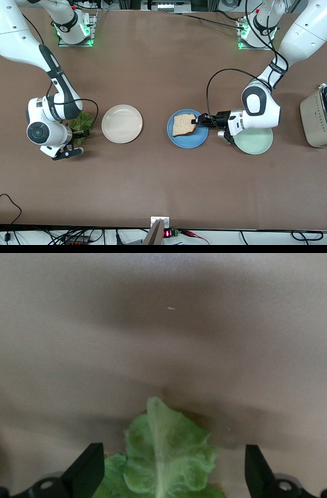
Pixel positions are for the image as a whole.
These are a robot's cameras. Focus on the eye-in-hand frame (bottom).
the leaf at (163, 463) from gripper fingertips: 12 mm
